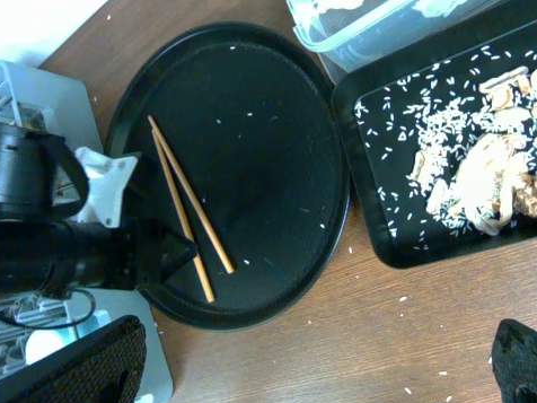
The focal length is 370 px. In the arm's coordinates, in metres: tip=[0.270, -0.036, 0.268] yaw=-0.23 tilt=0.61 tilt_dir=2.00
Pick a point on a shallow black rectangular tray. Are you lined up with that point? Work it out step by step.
Shallow black rectangular tray: pixel (512, 28)
Going straight down, the gripper lands at: (431, 250)
Offset right in the picture ≈ 0.071 m
Offset up in the picture ≈ 0.197 m
Picture right, in the arm's axes = (cos(yaw), sin(yaw)) = (cos(-0.23), sin(-0.23)) = (0.974, -0.228)
Picture up, in the arm's axes = (-sin(yaw), cos(yaw)) = (0.228, 0.974)
Move = offset right × picture right + offset up × picture up = 0.071 × (0.974, -0.228) + 0.197 × (0.228, 0.974) = (0.114, 0.176) m
New position = tip + move = (0.270, -0.036) + (0.114, 0.176) = (0.384, 0.140) m
Length of the move = √(0.114² + 0.176²) = 0.210 m
Lined up (within 0.02 m)? 0.210 ≥ 0.02, so no
